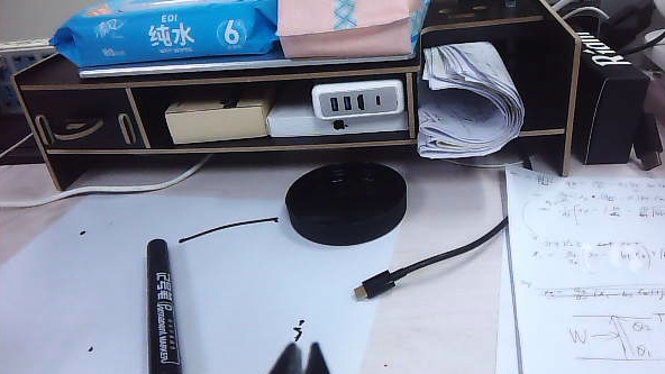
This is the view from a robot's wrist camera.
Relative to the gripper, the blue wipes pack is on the left.
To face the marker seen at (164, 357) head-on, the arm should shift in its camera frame down.
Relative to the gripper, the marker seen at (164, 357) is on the left.
